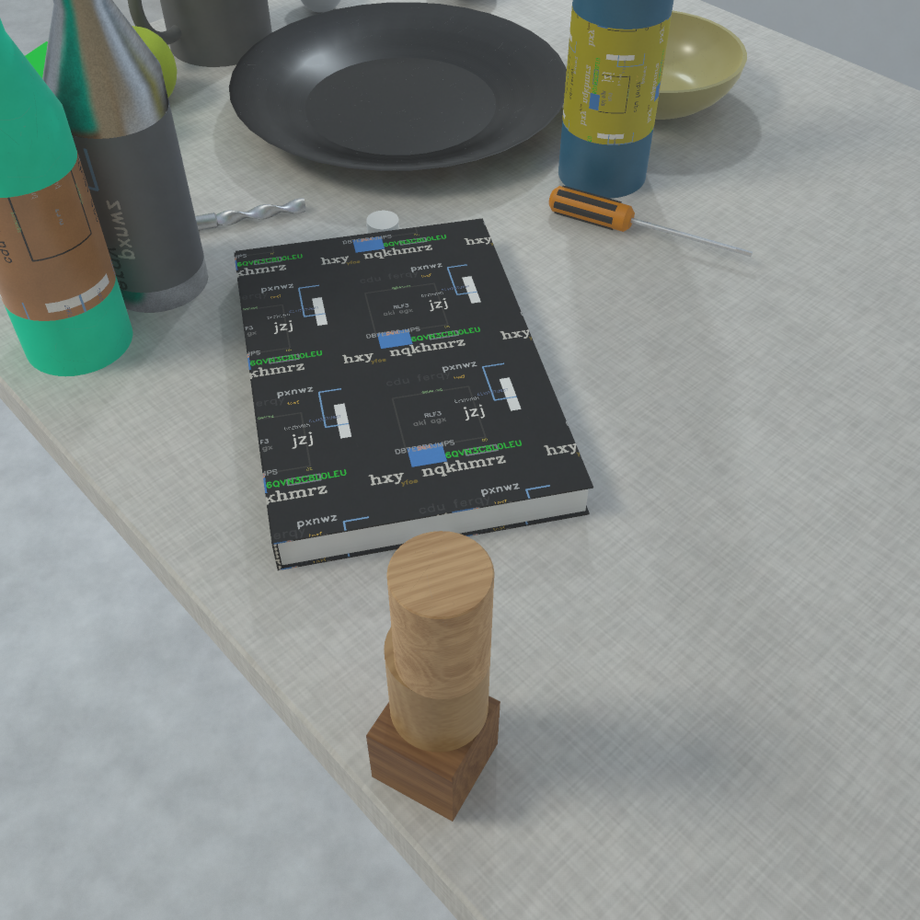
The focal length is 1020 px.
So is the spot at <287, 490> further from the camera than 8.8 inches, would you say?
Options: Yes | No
Yes
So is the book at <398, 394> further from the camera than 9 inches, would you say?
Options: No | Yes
Yes
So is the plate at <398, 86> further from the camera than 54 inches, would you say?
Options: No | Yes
No
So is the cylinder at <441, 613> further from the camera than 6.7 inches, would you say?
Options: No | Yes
Yes
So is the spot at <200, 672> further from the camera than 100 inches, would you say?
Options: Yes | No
No
